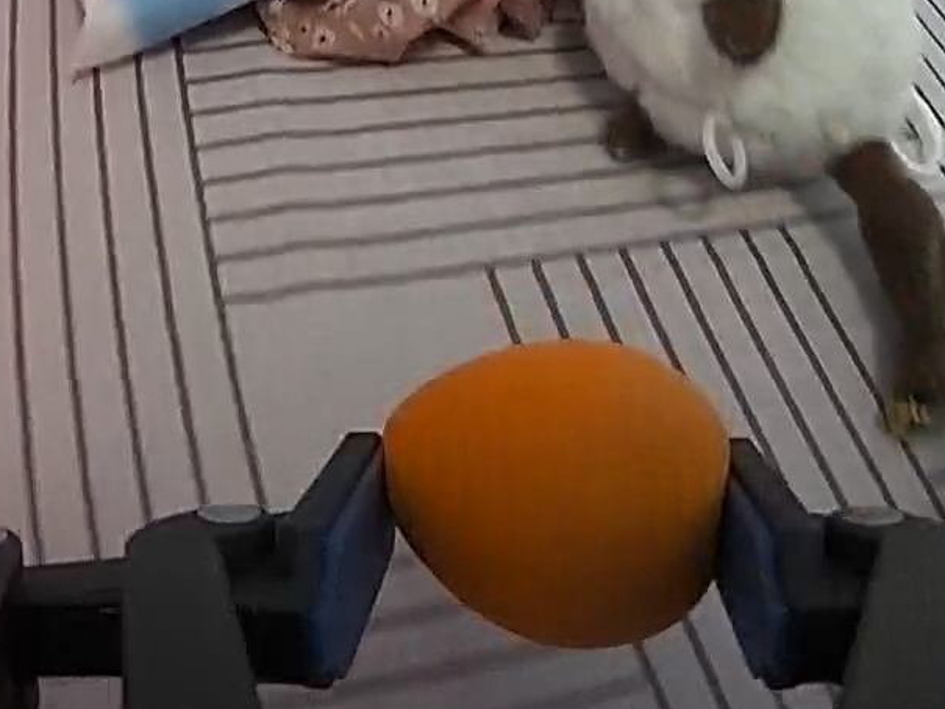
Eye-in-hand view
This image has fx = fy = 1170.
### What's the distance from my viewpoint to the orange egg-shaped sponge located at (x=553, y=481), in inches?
5.3 in or so.

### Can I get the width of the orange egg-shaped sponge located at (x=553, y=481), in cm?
Just about 4.2 cm.

